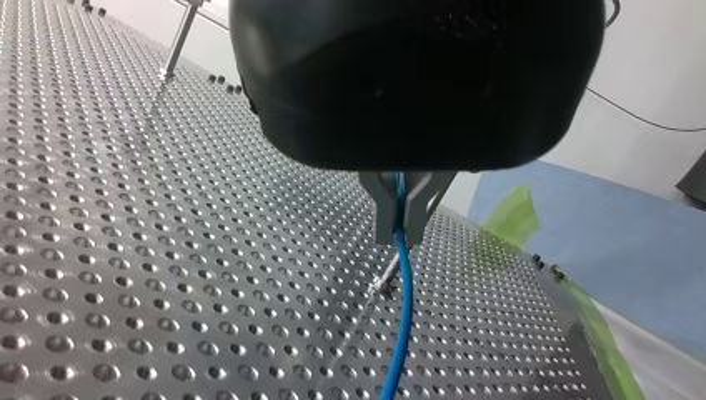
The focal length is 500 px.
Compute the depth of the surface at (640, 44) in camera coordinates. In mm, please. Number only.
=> 1191
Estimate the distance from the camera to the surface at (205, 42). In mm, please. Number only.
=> 1208
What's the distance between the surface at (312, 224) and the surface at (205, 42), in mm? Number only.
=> 959
